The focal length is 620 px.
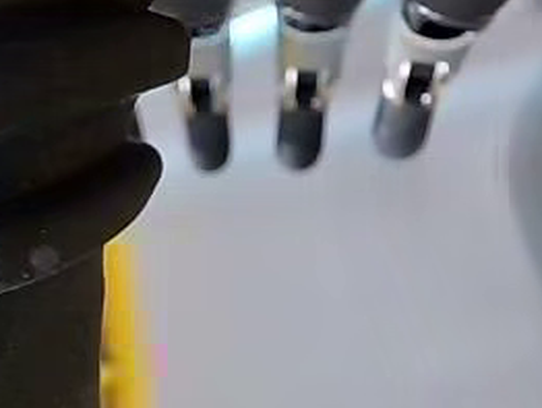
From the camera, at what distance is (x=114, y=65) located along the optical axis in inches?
2.41

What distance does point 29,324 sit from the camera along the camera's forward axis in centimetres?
6.3

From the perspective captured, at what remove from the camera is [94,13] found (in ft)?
0.196

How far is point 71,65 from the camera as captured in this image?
2.21 inches

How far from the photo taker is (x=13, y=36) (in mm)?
52

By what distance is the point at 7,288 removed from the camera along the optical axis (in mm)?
58

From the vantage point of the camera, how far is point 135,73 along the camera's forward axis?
65mm

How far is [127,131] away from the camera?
0.244 feet
